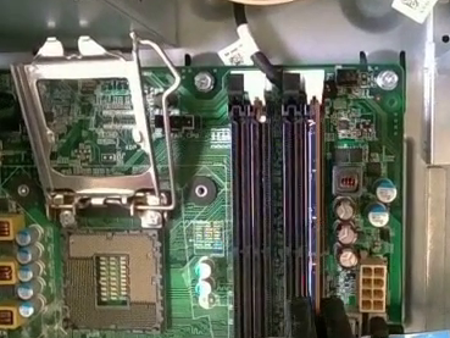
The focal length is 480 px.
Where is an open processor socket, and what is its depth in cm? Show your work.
Location: (114, 275)
Edge pixels: (65, 281), (161, 281)
Size in pixels = 161 - 65 = 96 px
True size: about 4.1 cm
Distance from the camera = focal length * true size / size in pixels = 480 * 4.1 / 96 = 20.5 cm
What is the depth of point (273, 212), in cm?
19.0
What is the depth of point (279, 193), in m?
0.189
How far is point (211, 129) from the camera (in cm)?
19.3
